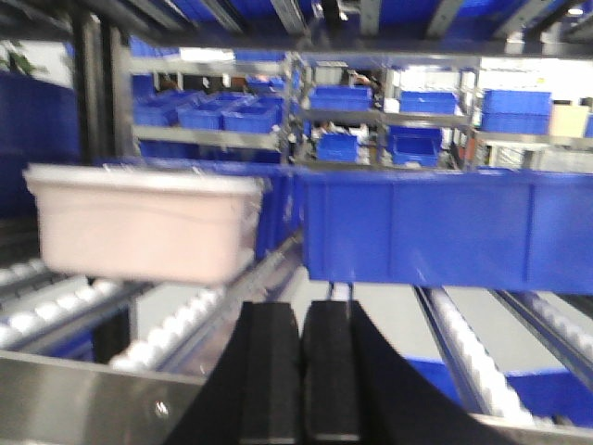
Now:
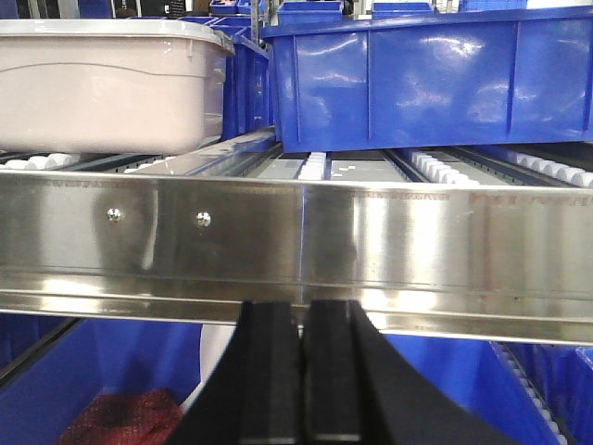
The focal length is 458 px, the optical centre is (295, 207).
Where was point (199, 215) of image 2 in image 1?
hidden
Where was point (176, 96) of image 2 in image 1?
[217, 239]
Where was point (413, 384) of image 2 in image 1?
on the gripper
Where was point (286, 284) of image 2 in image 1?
out of view
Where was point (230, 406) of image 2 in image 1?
on the gripper
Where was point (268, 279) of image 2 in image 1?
out of view
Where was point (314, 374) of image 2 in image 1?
on the gripper
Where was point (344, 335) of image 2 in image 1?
on the gripper
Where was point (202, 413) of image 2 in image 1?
on the gripper
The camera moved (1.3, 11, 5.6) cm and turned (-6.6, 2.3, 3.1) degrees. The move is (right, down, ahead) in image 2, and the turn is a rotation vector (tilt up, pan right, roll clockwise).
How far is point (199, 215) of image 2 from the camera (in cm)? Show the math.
Same point in image 1: hidden, so can't triangulate
Depth by eye ≈ 28.6 cm
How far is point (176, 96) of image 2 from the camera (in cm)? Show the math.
Same point in image 1: (217, 239)
Lens distortion: small
Corrected for the turn = (217, 239) rotated by (6.6, -2.3, -3.1) degrees = (199, 191)
Shift in y = 191 − 96 = 95 px
Pixels from centre = 191 − 207 = -16 px
Depth = (focal length × move down − pixels from centre × move ahead) ÷ shift = (458 × 11 − (-16) × 5.6) ÷ 95 = (5038 − (-89.6)) ÷ 95 = 5127.6 ÷ 95 = 54.0 cm
